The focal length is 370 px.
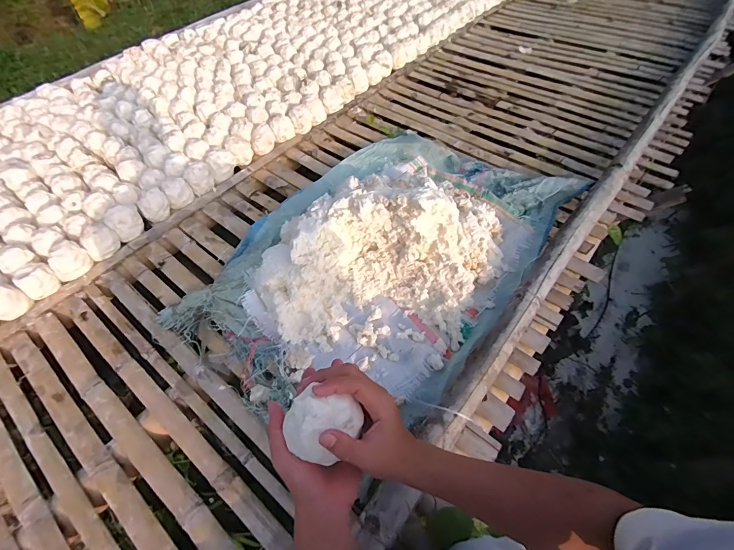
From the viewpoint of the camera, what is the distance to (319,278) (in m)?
0.852

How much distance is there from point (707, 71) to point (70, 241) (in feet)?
6.736

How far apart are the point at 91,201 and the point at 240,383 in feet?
2.324

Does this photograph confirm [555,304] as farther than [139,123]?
No

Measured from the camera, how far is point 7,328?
856 millimetres

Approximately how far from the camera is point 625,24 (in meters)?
1.594

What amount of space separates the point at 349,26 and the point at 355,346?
4.796ft

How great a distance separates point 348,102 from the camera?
1382 millimetres

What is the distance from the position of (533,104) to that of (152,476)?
1507mm

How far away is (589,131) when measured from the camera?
3.931 ft

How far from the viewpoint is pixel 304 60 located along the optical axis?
4.769 ft

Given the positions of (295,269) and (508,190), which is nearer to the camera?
(295,269)

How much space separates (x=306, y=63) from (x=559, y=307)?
1270mm

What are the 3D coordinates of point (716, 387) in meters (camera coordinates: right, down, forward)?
(0.992, 0.319, 1.045)

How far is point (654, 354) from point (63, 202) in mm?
2080

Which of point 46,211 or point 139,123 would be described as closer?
point 46,211

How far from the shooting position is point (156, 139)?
3.878 ft

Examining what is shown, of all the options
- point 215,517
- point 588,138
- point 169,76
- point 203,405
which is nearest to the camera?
point 215,517

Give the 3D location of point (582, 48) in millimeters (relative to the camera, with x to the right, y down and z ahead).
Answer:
(895, -939, 1528)

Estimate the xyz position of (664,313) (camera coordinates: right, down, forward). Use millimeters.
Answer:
(1222, 159, 1513)

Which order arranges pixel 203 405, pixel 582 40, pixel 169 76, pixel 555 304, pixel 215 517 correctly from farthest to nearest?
pixel 582 40
pixel 169 76
pixel 555 304
pixel 203 405
pixel 215 517

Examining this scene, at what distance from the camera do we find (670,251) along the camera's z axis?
1.619 meters

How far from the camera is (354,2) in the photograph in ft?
5.673
